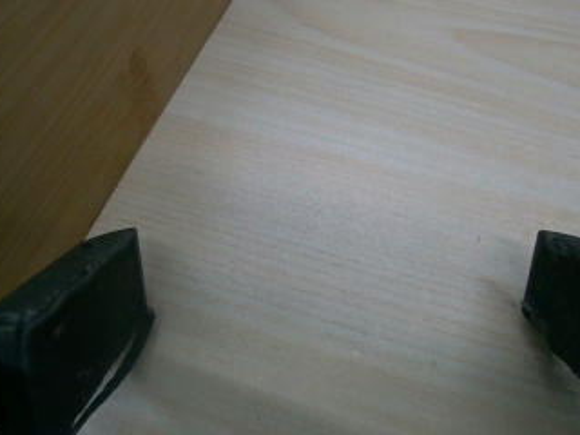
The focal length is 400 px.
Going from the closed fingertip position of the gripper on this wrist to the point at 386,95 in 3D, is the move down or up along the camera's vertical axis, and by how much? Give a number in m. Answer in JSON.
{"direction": "up", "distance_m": 0.046}

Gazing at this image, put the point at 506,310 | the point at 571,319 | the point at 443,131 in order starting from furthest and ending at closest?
the point at 443,131 → the point at 506,310 → the point at 571,319

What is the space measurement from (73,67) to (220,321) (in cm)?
6.8

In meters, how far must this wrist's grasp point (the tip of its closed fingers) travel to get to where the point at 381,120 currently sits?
0.04

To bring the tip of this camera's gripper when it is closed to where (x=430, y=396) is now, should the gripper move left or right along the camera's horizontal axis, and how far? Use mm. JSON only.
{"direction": "right", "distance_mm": 20}

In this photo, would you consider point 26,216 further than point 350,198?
No

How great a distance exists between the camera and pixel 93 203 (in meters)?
0.11

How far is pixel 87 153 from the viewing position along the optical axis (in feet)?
0.33

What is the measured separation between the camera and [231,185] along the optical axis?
0.372 ft

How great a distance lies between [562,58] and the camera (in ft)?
0.44

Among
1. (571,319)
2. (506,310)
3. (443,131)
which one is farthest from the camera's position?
(443,131)

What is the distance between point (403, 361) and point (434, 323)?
12 millimetres

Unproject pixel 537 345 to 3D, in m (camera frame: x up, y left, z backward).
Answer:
(-0.030, -0.059, -0.092)

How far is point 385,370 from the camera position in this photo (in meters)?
0.09

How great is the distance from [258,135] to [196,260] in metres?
0.04

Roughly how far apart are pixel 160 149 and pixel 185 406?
7.2cm

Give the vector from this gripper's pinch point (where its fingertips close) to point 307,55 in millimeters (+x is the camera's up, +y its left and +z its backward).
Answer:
(63, 5, -24)

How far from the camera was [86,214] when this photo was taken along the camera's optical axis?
0.10 m

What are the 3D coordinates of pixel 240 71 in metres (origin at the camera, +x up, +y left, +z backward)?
(0.049, 0.017, -0.133)

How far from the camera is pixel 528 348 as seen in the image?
9.1cm

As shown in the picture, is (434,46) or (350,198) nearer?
(350,198)

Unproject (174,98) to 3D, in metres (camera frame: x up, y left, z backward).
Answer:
(0.039, 0.037, -0.128)

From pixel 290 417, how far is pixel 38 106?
0.283 ft

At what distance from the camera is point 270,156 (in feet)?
0.39

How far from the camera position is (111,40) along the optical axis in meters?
0.10

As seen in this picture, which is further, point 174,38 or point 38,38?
point 174,38

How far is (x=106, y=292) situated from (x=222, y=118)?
0.237ft
